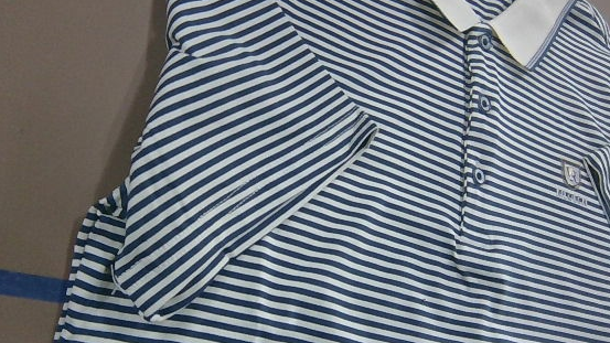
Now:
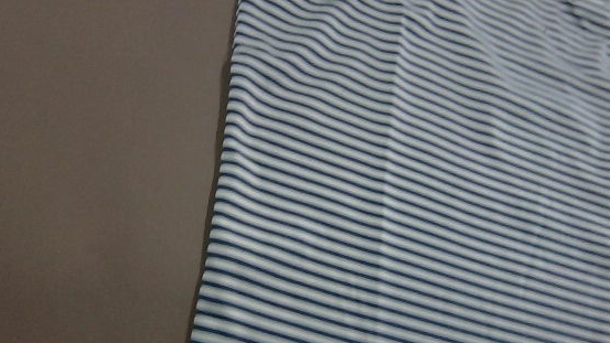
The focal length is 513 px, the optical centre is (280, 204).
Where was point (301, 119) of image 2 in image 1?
out of view
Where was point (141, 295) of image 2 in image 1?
out of view
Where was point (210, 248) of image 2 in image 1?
out of view
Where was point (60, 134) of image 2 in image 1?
out of view
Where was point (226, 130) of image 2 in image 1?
out of view
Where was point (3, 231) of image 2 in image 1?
out of view
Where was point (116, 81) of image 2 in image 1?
out of view
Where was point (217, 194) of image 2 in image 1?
out of view
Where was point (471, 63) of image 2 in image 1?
out of view
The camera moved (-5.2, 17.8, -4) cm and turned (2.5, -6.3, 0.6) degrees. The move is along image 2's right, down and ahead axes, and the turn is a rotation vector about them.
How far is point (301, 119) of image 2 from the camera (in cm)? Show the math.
Match in image 1: out of view, so can't triangulate
Depth by eye ≈ 25.1 cm
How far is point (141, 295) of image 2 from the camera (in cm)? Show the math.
Match in image 1: out of view, so can't triangulate
Depth by eye ≈ 20.7 cm
